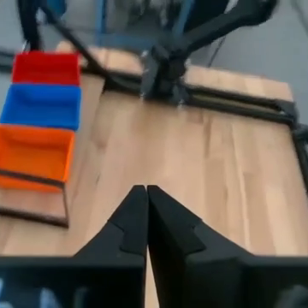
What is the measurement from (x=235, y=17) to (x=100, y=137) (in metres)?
0.453

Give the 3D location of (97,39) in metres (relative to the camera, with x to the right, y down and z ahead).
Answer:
(-0.455, -0.915, 2.150)

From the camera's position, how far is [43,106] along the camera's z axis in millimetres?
620

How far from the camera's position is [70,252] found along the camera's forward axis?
50.0 centimetres

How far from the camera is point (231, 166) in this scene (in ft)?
2.323

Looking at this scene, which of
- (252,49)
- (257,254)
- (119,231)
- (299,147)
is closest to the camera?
(119,231)

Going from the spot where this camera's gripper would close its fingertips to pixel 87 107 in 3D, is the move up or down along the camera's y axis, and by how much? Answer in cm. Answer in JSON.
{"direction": "up", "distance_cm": 13.4}

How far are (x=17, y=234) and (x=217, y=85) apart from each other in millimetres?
695

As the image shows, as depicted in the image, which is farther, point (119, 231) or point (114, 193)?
point (114, 193)

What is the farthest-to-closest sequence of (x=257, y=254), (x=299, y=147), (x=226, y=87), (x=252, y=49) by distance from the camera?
(x=252, y=49) > (x=226, y=87) > (x=299, y=147) > (x=257, y=254)

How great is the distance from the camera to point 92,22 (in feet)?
7.506

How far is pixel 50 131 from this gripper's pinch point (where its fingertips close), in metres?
0.457

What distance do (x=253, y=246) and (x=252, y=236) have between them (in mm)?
22

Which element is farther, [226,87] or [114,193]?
[226,87]

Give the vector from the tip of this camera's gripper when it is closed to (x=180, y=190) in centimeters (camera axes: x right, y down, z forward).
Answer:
(6.3, 6.3, 52.6)

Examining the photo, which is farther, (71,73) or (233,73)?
(233,73)

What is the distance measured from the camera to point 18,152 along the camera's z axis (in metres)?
0.540

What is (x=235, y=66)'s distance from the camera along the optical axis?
2.426 m

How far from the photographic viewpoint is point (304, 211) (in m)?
0.675

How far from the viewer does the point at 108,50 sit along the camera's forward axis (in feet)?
2.870

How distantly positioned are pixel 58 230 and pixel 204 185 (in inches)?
13.28

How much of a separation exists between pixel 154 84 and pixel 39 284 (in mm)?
780

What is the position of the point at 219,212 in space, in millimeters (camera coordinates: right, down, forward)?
(138, 126, 624)

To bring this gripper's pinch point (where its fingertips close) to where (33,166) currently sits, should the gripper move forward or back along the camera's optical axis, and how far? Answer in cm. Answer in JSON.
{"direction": "forward", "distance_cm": 42.5}

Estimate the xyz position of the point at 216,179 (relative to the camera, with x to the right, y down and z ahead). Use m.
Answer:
(0.143, 0.059, 0.676)

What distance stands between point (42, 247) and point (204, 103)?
566 mm

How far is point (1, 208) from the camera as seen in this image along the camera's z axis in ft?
1.586
